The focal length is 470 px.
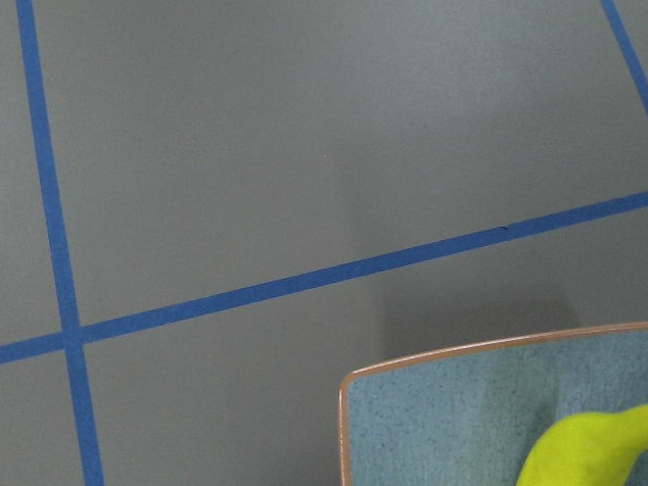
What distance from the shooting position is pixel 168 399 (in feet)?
0.881

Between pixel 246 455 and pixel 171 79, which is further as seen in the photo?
pixel 171 79

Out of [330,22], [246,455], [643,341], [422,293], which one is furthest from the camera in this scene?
[330,22]

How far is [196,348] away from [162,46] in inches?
7.78

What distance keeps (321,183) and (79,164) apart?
15.0cm

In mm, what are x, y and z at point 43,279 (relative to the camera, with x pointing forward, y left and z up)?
(276, 164, -21)

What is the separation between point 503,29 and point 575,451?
0.276m

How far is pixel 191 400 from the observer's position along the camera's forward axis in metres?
0.269

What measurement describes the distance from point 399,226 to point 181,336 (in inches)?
5.83

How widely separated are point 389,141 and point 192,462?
0.227 metres

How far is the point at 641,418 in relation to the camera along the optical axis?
8.40 inches

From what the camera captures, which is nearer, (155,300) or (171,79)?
(155,300)

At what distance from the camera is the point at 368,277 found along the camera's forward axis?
29.2 centimetres

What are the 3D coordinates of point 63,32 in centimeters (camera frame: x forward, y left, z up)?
(30.9, 17.0, 13.8)

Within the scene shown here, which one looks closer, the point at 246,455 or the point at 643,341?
the point at 643,341

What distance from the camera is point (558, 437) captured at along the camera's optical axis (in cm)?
22.5

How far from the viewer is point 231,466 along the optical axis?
0.867 ft

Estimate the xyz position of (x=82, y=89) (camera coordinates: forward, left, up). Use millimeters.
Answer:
(302, 154, 98)

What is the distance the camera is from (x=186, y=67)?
31.1 centimetres

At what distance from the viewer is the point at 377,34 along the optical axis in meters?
0.328

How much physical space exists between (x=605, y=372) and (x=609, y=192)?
13.5cm

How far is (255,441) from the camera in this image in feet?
0.879

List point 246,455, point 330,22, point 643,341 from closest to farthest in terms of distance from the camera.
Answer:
point 643,341 < point 246,455 < point 330,22
